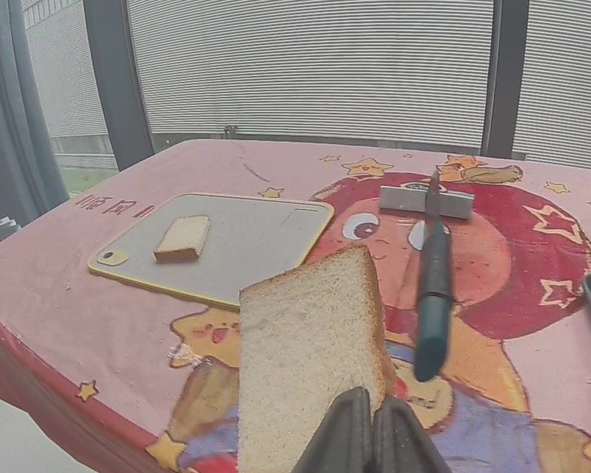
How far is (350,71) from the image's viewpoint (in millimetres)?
978

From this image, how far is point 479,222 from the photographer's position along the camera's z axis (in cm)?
36.0

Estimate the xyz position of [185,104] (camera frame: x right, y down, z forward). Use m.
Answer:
(-0.461, -0.526, 1.346)

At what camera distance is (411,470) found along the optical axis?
2.36 inches

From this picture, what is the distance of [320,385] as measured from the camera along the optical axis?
0.310 ft

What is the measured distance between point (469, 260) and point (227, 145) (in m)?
0.577

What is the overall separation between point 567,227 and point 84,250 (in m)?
0.598

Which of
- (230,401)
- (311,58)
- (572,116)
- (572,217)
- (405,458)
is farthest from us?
(311,58)

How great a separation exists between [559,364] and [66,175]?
2.488 m

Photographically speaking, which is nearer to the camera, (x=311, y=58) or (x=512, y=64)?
(x=512, y=64)

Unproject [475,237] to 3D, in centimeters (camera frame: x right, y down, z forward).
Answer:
(19.2, 0.2, 33.5)

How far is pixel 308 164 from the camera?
0.576 m

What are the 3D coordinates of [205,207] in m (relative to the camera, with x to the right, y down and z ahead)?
(-0.123, -0.039, 0.469)

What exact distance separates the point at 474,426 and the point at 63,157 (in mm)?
2399

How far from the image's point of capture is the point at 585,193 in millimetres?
386

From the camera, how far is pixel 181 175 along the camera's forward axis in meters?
0.604

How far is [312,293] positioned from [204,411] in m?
0.149

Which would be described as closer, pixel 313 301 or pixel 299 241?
pixel 313 301

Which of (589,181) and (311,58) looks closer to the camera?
(589,181)

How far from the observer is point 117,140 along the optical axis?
1390 mm

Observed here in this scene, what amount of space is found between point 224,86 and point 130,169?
26.87 inches

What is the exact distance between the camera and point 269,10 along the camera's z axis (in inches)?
38.95

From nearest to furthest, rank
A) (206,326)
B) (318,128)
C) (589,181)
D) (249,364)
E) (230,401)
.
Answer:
(249,364) → (230,401) → (206,326) → (589,181) → (318,128)
